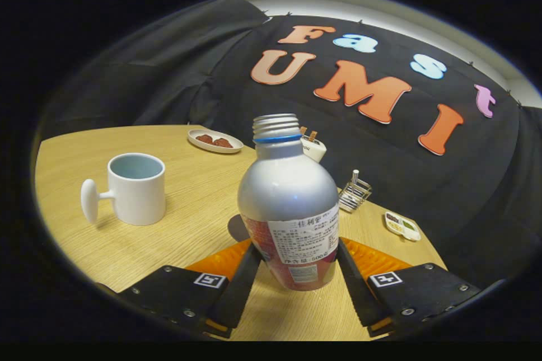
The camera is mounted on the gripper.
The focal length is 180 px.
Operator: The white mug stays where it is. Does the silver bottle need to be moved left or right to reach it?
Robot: left
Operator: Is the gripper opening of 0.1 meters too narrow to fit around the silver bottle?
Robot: nope
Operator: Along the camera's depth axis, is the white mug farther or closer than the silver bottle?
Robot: farther
